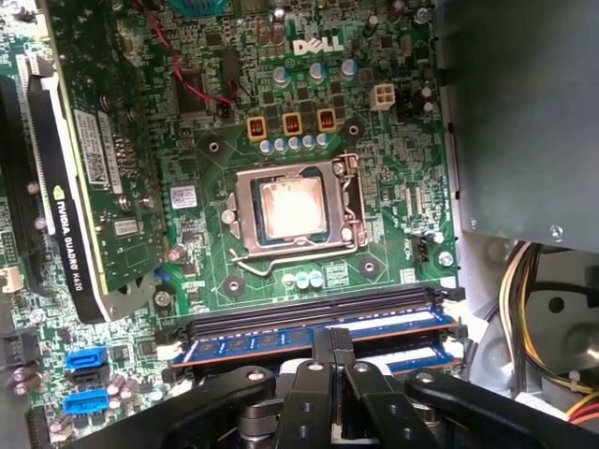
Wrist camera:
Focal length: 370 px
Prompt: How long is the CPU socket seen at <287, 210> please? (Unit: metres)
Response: At full length, the CPU socket seen at <287, 210> measures close to 0.072 metres.

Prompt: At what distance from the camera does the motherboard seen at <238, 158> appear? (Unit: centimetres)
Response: Along the camera's viewing axis, the motherboard seen at <238, 158> is 19.6 centimetres out.

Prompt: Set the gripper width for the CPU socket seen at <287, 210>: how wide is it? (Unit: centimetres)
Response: The CPU socket seen at <287, 210> is roughly 5.1 centimetres across.

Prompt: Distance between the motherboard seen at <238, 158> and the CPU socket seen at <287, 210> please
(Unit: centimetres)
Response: A straight line from the motherboard seen at <238, 158> to the CPU socket seen at <287, 210> would be 3.8 centimetres long.

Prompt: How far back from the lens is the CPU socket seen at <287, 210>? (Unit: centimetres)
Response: Seen from the camera, the CPU socket seen at <287, 210> lies at a depth of 19.5 centimetres.

